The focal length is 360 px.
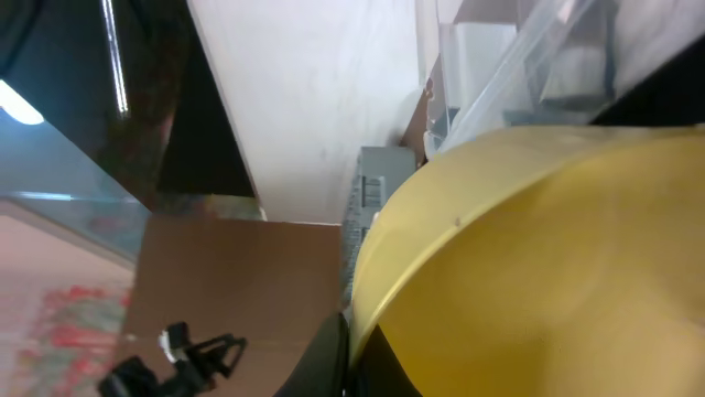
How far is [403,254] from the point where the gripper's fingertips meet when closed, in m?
0.031

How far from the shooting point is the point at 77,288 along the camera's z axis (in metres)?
1.640

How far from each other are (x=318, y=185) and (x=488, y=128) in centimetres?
86.2

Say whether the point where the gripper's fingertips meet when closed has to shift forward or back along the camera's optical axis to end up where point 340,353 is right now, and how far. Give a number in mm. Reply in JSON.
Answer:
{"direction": "back", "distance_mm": 23}

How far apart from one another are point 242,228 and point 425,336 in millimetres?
1229

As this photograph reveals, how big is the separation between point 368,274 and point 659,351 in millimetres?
114

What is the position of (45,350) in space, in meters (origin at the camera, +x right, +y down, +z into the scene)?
(-1.362, 0.683, 1.589)

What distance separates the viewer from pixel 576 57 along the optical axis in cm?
16.9

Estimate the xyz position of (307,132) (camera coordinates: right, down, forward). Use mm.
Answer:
(-91, -142, 782)

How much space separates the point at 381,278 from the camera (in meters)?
0.080

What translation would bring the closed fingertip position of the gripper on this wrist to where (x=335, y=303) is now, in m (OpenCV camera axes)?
(-0.047, 0.326, 1.124)

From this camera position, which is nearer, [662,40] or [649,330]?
[649,330]

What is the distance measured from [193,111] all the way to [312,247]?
68.7 centimetres

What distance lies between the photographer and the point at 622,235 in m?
0.121

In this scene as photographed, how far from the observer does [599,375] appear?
5.23 inches

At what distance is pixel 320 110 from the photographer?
27.92 inches

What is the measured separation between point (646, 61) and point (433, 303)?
0.448 feet

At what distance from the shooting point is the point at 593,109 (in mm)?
175

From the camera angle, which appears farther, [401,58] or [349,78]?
[349,78]

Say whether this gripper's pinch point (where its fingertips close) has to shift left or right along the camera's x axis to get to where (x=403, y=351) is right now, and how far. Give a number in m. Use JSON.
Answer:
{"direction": "right", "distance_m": 0.020}

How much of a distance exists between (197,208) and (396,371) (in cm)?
134.0

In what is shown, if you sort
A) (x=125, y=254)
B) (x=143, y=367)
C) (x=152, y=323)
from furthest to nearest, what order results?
(x=125, y=254), (x=152, y=323), (x=143, y=367)

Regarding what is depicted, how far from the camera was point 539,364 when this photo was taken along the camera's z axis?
141mm

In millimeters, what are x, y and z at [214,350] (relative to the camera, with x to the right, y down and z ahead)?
(-242, 272, 636)

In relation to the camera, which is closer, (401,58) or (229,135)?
(401,58)

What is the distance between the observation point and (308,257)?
1.276 m

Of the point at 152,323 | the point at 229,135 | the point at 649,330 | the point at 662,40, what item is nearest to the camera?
the point at 649,330
